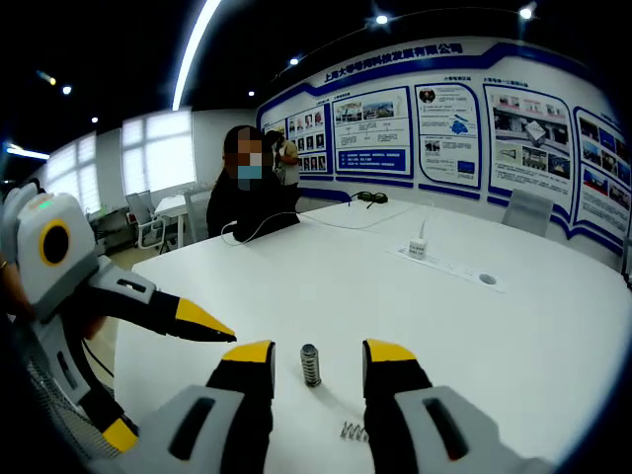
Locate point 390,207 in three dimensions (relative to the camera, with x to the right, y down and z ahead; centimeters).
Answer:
(32.3, -16.5, 89.8)

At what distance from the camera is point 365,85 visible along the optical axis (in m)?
1.984

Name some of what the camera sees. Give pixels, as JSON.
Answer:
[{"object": "person", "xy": [247, 189]}, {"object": "loose spring", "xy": [351, 431]}]

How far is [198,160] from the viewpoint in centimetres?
363.3

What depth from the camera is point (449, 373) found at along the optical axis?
0.160m

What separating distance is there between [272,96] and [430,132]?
334.5cm

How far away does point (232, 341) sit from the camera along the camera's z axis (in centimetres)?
13.2

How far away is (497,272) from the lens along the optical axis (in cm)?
33.0

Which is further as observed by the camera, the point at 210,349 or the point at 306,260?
the point at 306,260

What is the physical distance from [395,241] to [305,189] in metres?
3.243

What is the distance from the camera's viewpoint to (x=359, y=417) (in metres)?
0.136

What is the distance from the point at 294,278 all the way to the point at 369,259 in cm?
16.7

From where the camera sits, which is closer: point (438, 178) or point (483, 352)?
point (483, 352)

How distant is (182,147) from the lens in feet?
10.844

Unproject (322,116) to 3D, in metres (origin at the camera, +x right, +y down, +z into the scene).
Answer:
(0.041, -1.924, 2.697)

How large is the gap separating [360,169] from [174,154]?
373.0 centimetres

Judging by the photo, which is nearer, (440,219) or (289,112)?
(440,219)

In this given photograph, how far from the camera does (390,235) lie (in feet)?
1.855
